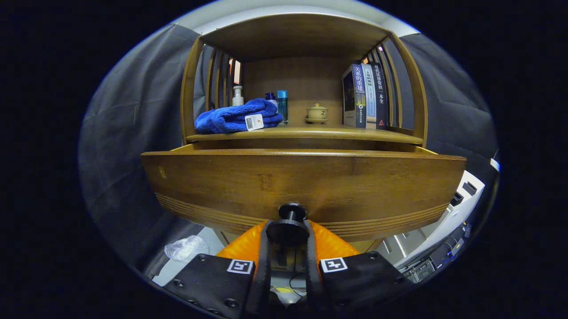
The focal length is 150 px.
Give me the direct distance from the white tag seen at (254, 121) to the drawer knob seen at (289, 225). Answer in millimetres. Tell me briefly.
Just about 261 millimeters.
Give the depth of the white tag seen at (254, 121) relative to the camera. Answer in millimetres. Answer in a sentence.
The white tag seen at (254, 121) sits about 296 millimeters away.
How far is the surface at (386, 234) to the surface at (265, 178) (millimetres)? Answer in a sentence.
It's about 177 millimeters.
Depth estimate for the drawer knob seen at (289, 225), please. Answer in millimetres. Tell me briefly.
104 millimeters from the camera.
In this image, which is closer: the surface at (254, 235) or the surface at (265, 178)? Tell me briefly.
Closer: the surface at (254, 235)
Estimate the true distance between the surface at (200, 72) and the surface at (404, 177). Answer in millimetres. Tell me briefly.
About 1396 millimeters.
